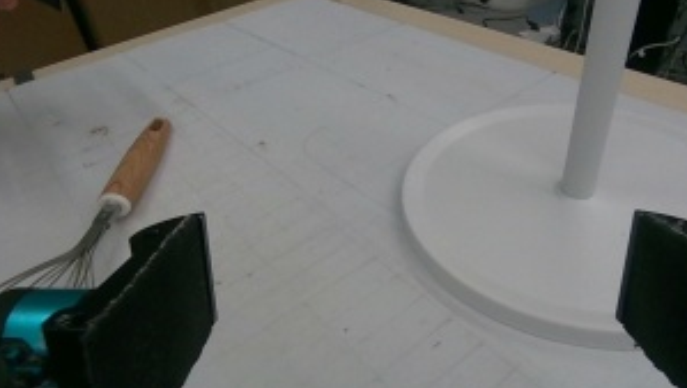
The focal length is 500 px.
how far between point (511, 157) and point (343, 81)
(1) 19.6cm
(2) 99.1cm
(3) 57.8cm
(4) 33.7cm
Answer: (1) 19.6cm
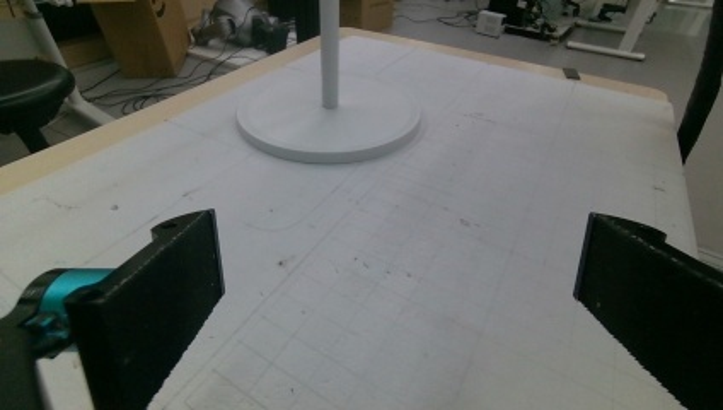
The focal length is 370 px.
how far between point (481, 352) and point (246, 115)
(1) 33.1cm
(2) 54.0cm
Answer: (1) 33.1cm
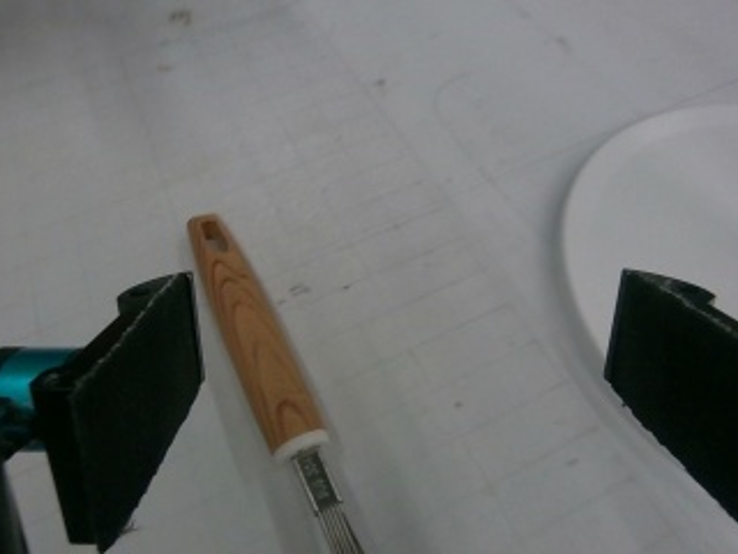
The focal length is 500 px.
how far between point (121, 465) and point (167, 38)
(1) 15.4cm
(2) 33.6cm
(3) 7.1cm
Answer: (2) 33.6cm
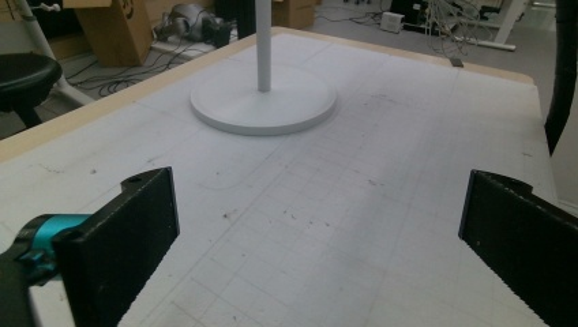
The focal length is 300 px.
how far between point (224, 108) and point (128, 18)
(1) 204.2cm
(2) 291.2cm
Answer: (1) 204.2cm
